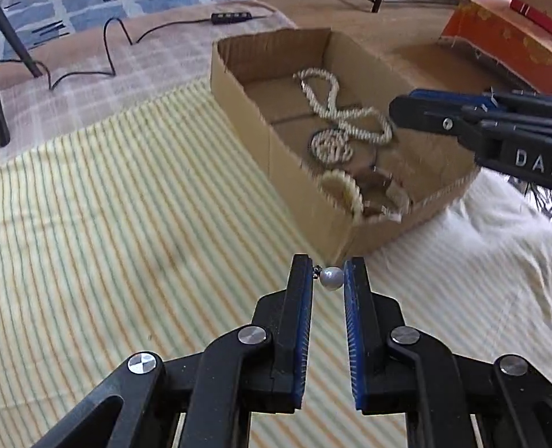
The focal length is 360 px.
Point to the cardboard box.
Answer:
(244,90)

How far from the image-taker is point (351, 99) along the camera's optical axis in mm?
396

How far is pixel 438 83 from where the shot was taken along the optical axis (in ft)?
3.846

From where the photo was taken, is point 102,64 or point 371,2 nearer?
point 102,64

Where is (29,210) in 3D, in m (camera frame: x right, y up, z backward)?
(-0.217, 0.003, -0.256)

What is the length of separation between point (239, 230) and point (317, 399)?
0.139 m

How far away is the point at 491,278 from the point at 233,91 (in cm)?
28.9

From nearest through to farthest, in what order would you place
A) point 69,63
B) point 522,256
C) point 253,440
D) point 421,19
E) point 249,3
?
point 253,440, point 522,256, point 69,63, point 249,3, point 421,19

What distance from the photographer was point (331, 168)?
0.325 metres

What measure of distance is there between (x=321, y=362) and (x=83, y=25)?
25.26 inches

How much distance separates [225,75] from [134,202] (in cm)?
13.9

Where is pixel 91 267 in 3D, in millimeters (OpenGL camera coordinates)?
(-139, -36, -240)

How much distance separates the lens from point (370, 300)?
9.3cm

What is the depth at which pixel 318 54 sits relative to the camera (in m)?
0.409

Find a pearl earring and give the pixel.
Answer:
(331,278)

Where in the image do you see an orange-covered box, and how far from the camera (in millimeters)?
(514, 44), 1130 millimeters

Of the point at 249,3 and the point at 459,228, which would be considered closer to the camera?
the point at 459,228

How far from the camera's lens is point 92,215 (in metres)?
0.266

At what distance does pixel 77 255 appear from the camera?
244mm

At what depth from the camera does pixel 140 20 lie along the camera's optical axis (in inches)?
19.09
